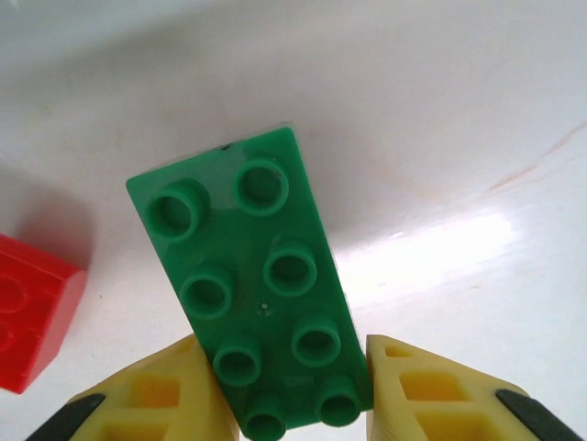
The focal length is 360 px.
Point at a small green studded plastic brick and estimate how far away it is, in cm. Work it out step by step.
Pixel: (229, 213)
Edge pixels: (187, 316), (335, 269)
Apparent size = √((335 − 187)² + (316 − 269)²) = 155 px
Physical size ≈ 3.0 cm
Depth = focal length × physical size / apparent size = 360 × 3.0 / 155 = 7.0 cm
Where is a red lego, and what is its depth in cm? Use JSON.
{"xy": [41, 287], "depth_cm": 10.6}
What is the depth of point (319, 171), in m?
0.117
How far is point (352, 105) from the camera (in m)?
0.111
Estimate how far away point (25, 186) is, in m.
0.117
